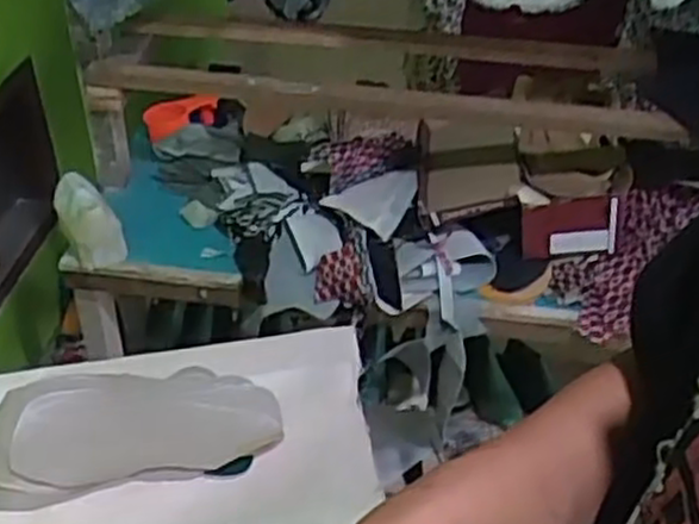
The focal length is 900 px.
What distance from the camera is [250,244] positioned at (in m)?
1.272

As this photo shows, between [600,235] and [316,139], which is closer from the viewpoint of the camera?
[600,235]

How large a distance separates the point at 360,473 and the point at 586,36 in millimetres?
735

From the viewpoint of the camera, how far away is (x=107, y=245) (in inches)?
49.17

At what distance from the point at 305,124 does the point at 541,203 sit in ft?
1.393

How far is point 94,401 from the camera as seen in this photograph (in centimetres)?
91.6

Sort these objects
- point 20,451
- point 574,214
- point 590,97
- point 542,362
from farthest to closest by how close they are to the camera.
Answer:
point 542,362 → point 590,97 → point 574,214 → point 20,451

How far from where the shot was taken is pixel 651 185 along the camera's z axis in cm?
133.3

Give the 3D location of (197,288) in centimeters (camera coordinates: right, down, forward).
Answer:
(-21.6, 3.8, 127.4)

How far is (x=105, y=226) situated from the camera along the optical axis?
4.094 ft

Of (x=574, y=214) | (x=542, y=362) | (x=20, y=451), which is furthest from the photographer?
(x=542, y=362)

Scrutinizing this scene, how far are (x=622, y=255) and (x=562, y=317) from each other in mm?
124

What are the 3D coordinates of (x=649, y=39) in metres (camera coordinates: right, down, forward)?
(0.438, -0.324, 1.323)

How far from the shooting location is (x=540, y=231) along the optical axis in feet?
4.020

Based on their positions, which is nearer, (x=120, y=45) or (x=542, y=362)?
(x=120, y=45)

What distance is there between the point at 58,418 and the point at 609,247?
29.76 inches

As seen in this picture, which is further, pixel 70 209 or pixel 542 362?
pixel 542 362

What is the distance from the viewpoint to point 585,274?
124.5cm

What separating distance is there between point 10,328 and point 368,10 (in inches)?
37.12

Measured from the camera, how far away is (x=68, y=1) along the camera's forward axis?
1149mm

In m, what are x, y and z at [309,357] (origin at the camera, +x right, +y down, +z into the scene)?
(-0.045, 0.107, 1.005)

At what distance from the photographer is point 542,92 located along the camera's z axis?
140.5 centimetres

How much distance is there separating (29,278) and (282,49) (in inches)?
31.61
